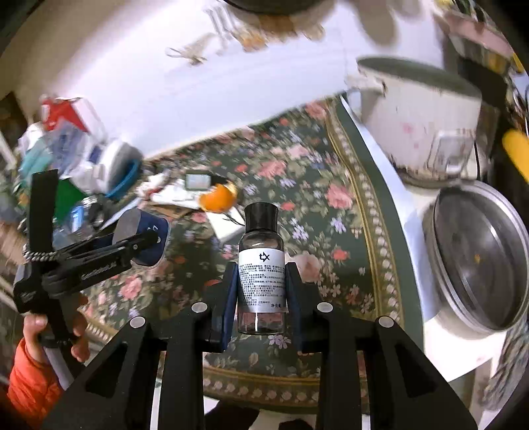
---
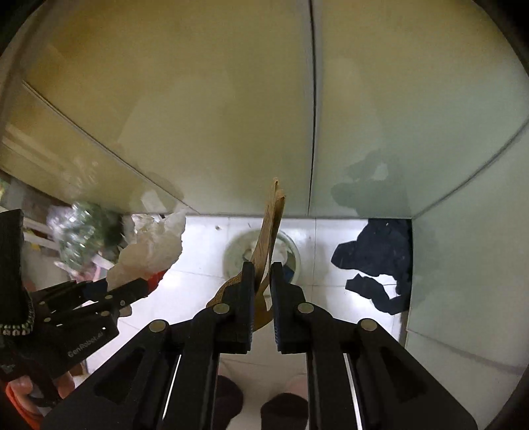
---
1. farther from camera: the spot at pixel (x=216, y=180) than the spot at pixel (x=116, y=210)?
No
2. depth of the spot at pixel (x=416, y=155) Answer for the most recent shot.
~24.9 cm
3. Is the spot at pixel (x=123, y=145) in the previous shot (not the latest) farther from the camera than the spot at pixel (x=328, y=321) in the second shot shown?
Yes
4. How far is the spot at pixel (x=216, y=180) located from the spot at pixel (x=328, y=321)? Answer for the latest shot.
~35.3 cm
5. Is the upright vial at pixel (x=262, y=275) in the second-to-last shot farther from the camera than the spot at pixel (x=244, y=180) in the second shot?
No
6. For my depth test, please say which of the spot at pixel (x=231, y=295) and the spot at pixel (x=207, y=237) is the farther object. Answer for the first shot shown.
The spot at pixel (x=207, y=237)
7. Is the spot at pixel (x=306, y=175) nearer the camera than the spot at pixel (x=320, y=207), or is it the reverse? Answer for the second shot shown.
The spot at pixel (x=306, y=175)
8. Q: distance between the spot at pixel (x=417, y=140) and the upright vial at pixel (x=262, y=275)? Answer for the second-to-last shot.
~31.4 cm
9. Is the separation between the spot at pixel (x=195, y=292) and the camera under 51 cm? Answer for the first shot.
Yes
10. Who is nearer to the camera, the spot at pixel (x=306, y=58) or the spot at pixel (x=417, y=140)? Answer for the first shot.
The spot at pixel (x=417, y=140)
